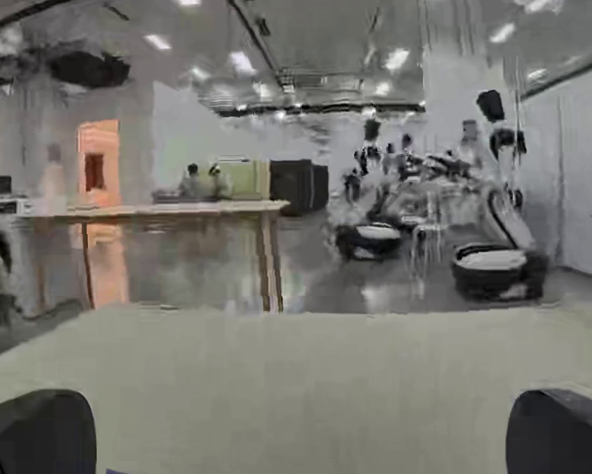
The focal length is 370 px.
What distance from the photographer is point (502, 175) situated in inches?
87.51

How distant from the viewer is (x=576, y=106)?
245.7cm

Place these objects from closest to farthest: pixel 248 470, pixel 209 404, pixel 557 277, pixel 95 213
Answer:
pixel 248 470 < pixel 209 404 < pixel 95 213 < pixel 557 277

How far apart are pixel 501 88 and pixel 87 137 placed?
24.629ft

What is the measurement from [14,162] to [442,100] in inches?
322.11

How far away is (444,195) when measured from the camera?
378.7cm

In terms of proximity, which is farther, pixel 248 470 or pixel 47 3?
pixel 47 3

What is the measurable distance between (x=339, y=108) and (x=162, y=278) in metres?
5.75

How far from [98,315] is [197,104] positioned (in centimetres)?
793.1

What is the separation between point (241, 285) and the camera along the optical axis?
329.2 centimetres

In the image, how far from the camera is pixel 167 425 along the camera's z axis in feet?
1.83

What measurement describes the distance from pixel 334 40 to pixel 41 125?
661.5cm

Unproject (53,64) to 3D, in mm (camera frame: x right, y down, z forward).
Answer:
(-4356, -3005, 5129)

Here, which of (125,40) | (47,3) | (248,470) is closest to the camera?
(248,470)

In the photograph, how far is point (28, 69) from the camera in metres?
5.50

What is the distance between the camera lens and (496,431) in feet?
1.60

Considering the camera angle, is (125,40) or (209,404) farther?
(125,40)

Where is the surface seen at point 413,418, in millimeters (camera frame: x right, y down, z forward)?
(200, 315, 566)

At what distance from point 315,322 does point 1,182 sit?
7.28 metres

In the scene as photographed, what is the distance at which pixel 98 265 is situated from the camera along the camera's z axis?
4156 millimetres

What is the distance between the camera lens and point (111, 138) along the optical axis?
264.09 inches

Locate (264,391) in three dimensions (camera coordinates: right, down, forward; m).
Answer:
(-0.063, 0.306, 0.685)

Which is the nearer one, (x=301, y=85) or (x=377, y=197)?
(x=377, y=197)
